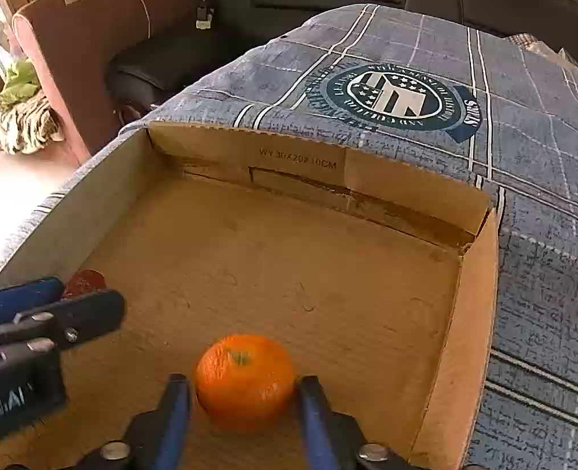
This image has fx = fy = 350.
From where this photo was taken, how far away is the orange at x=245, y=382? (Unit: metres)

Approximately 0.101 metres

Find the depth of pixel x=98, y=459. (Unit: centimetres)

Approximately 5.9 centimetres

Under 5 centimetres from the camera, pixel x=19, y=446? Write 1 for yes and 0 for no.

0

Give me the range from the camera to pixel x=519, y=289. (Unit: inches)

Approximately 6.1 inches

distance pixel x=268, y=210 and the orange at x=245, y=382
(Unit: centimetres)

Approximately 10.7 centimetres

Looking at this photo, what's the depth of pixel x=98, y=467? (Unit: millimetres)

Approximately 56 millimetres

